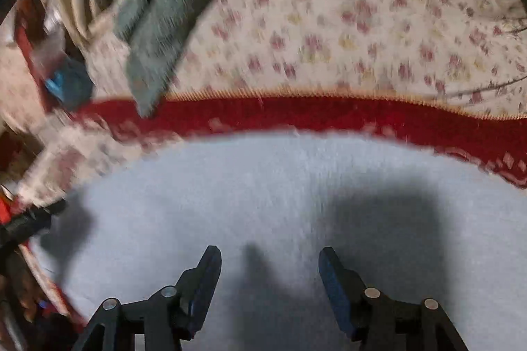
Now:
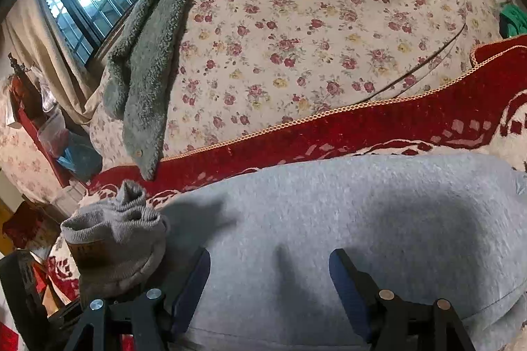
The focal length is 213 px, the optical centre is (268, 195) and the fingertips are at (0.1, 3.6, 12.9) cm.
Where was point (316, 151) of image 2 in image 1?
[371, 132]
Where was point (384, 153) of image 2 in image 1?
[440, 159]
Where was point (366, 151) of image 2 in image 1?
[423, 150]
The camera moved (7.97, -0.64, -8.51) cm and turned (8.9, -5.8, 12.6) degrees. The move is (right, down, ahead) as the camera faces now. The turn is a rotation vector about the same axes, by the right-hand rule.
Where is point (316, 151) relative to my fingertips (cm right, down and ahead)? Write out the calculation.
Same point in image 1: (371, 132)
Lens distortion: too large to triangulate
Estimated depth ~ 34.4 cm
Right of the camera ~ 8.0 cm
Down from the camera ~ -7.4 cm
From the fingertips = (right, down, depth) - fingertips = (8.0, -7.4, 34.4) - (0.1, 3.6, 12.9) = (7.9, -11.0, 21.5) cm
Between the fingers? no
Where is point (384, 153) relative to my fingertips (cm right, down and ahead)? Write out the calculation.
Same point in image 1: (440, 159)
Lens distortion: too large to triangulate
Estimated depth ~ 27.4 cm
Right of the camera ~ 17.0 cm
Down from the camera ~ -6.1 cm
From the fingertips = (right, down, depth) - fingertips = (17.0, -6.1, 27.4) - (0.1, 3.6, 12.9) = (16.9, -9.7, 14.5) cm
Between the fingers? no
